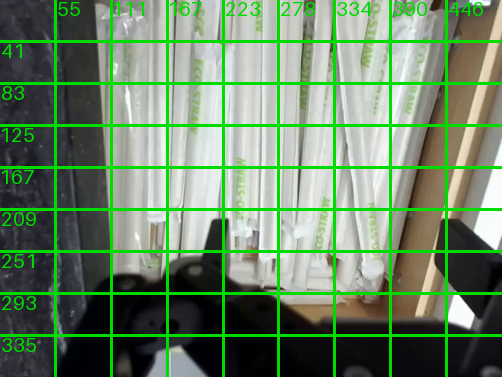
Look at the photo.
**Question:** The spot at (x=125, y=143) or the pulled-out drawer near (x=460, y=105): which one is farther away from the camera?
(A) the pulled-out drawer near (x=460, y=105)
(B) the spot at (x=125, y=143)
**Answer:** B

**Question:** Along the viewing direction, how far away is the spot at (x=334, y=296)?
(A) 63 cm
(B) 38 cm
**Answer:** B

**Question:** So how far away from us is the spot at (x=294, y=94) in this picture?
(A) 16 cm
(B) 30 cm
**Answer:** B

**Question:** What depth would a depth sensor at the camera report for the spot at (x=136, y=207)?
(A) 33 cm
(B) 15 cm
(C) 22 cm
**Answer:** A

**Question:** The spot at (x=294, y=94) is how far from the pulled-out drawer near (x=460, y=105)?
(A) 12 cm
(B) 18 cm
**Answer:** A

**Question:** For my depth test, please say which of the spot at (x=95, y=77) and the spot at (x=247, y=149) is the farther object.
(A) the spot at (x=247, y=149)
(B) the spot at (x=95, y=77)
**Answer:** A

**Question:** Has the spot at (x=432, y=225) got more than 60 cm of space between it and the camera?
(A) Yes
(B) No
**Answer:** B

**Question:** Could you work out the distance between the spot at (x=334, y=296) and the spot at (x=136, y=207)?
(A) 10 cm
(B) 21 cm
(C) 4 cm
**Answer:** B

